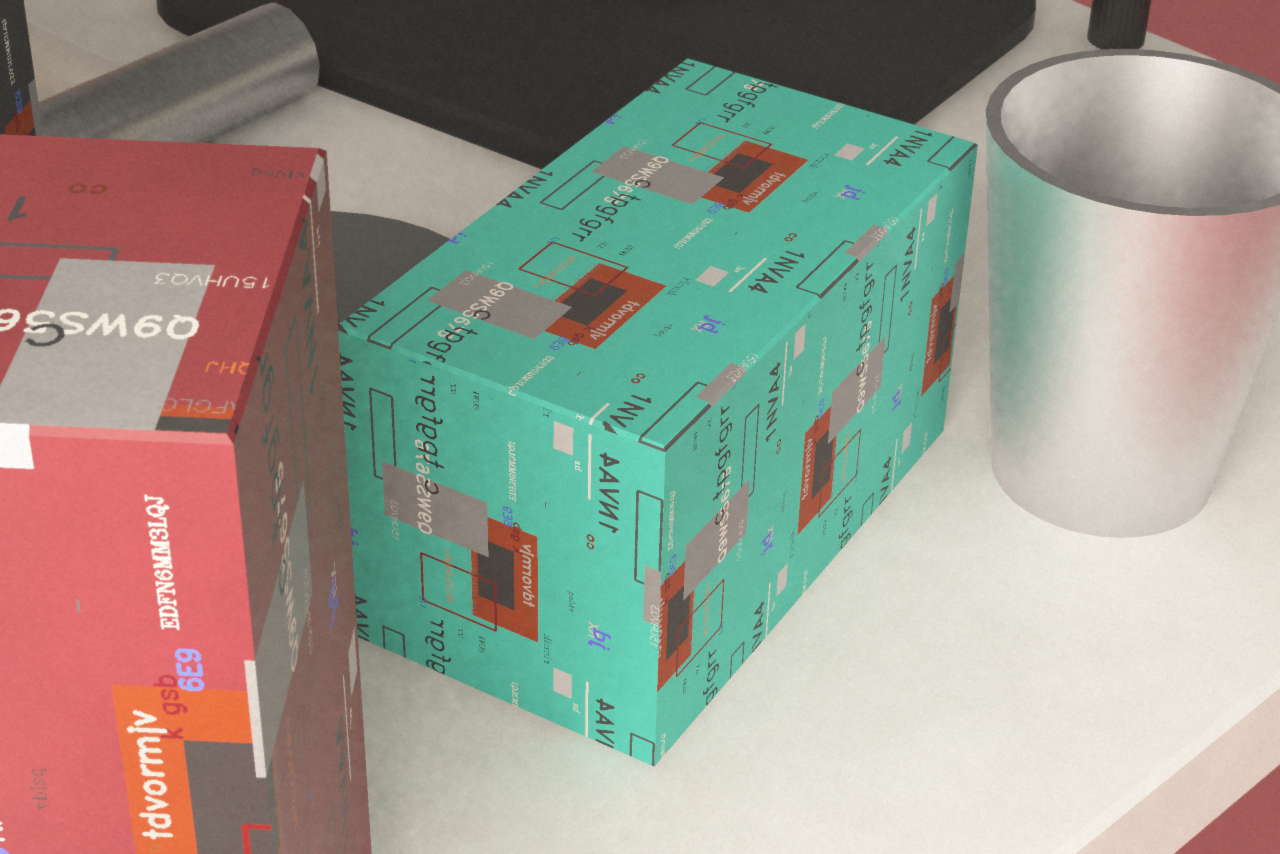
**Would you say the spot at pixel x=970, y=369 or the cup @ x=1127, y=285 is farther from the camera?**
the spot at pixel x=970, y=369

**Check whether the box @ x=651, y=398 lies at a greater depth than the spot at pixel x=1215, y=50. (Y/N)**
N

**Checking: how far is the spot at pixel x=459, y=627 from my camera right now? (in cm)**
44.5 centimeters

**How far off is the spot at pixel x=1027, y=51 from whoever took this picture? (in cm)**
67.9 centimeters

